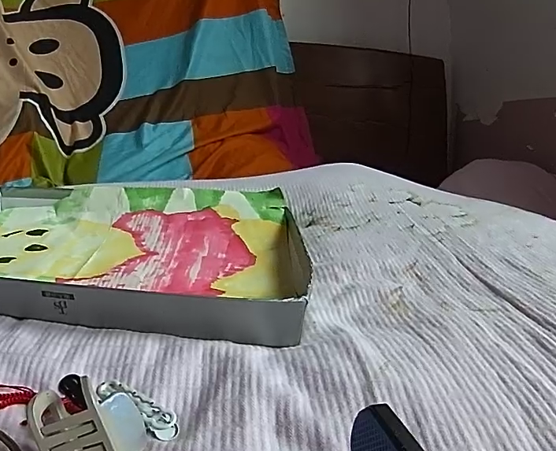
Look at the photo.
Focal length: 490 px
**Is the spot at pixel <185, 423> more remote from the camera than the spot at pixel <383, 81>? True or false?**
false

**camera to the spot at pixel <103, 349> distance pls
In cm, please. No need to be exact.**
27 cm

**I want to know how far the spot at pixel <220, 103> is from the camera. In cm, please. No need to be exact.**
151 cm

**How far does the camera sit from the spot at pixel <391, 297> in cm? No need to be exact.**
36 cm

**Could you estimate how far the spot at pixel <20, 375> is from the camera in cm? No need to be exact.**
24 cm

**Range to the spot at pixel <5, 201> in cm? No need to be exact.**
51 cm

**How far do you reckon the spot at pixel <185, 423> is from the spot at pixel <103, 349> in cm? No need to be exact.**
8 cm

